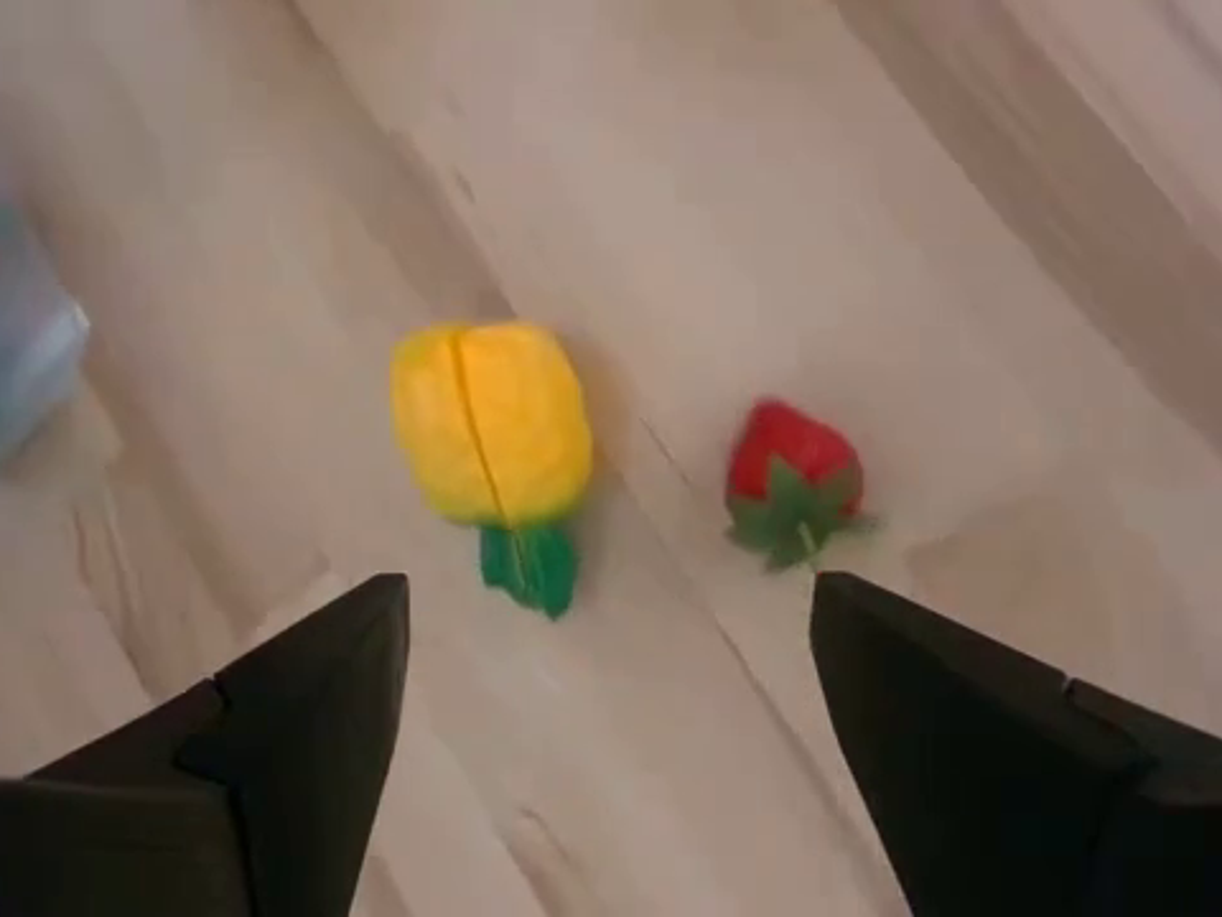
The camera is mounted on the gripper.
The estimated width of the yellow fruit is 44 millimetres.
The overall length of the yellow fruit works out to 68 millimetres.
